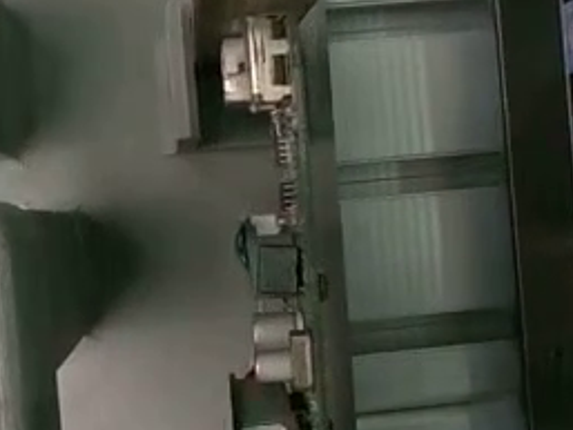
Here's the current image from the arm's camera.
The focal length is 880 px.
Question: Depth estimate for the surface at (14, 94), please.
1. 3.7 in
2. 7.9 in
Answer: 2

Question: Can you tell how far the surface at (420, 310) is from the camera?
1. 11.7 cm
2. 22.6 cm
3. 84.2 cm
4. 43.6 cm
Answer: 2

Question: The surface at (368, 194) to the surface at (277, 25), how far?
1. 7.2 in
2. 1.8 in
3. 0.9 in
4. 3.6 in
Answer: 4

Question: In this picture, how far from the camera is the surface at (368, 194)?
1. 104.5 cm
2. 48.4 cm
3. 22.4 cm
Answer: 3

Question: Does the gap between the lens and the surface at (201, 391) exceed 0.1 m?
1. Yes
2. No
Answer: 1

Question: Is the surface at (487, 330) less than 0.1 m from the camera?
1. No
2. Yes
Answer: 1

